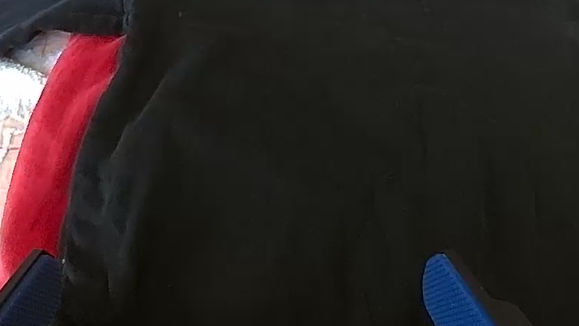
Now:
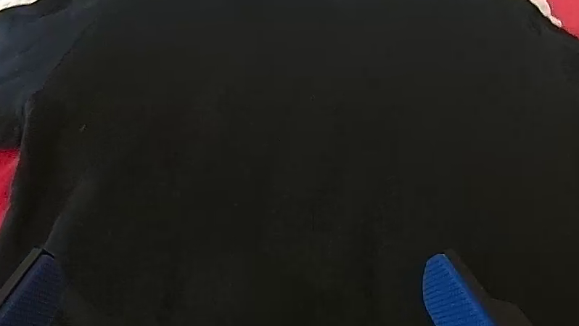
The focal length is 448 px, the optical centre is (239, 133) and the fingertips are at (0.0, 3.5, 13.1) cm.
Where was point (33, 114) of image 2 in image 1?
[135, 4]
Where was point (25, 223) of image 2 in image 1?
[132, 86]
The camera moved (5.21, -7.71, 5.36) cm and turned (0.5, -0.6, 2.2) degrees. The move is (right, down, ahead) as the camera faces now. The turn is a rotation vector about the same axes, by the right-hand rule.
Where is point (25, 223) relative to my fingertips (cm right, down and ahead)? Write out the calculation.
Match in image 1: (132, 86)
Lens distortion: too large to triangulate
Depth by eye ≈ 21.7 cm
Right of the camera ≈ -11.5 cm
Down from the camera ≈ 4.8 cm
From the fingertips = (right, down, depth) − fingertips = (-11.5, 4.8, 21.7) − (0.0, 3.5, 13.1) = (-11.5, 1.3, 8.6) cm
Between the fingers? no
